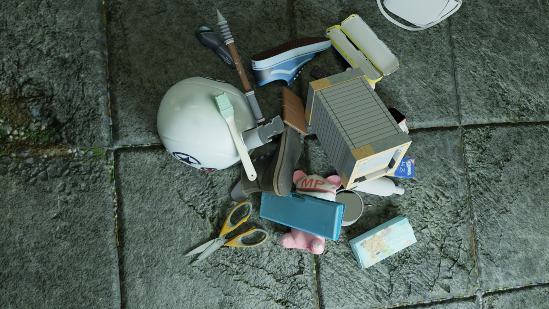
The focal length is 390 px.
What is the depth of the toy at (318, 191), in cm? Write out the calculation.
Opposite edges: (317, 174), (302, 249)
True size across the view ≈ 19.9 cm
Size in the image = sqrt((317 - 302)^2 + (249 - 174)^2) = 76 px
Depth = focal length * true size / size in the image = 390 * 19.9 / 76 = 102.1 cm
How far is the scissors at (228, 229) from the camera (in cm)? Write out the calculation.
Opposite edges: (190, 265), (256, 227)
True size across the view ≈ 19.6 cm
Size in the image = sqrt((256 - 190)^2 + (265 - 227)^2) = 76 px
Depth = focal length * true size / size in the image = 390 * 19.6 / 76 = 100.6 cm
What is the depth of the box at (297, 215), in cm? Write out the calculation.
Opposite edges: (260, 202), (341, 222)
True size across the view ≈ 20.8 cm
Size in the image = sqrt((341 - 260)^2 + (222 - 202)^2) = 83 px
Depth = focal length * true size / size in the image = 390 * 20.8 / 83 = 97.7 cm
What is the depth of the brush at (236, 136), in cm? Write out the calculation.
Opposite edges: (219, 94), (256, 178)
True size across the view ≈ 21.1 cm
Size in the image = sqrt((256 - 219)^2 + (178 - 94)^2) = 92 px
Depth = focal length * true size / size in the image = 390 * 21.1 / 92 = 89.4 cm
